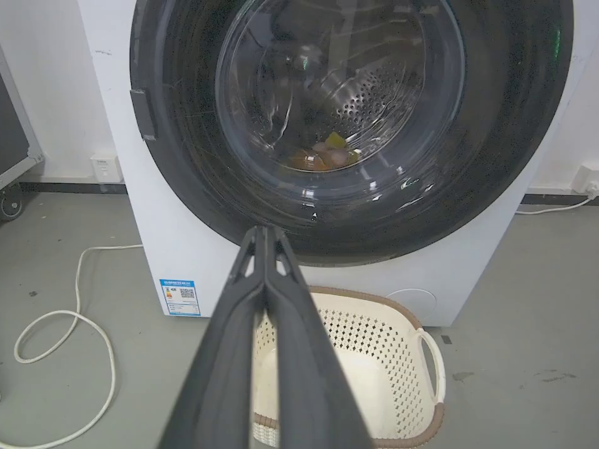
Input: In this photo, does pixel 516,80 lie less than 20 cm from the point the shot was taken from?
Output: no
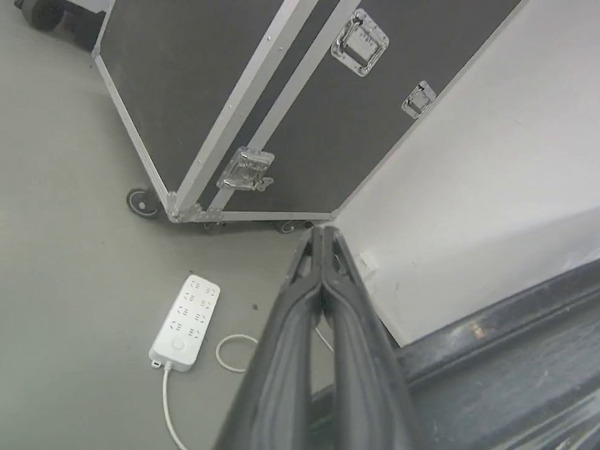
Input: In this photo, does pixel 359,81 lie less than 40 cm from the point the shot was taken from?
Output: no
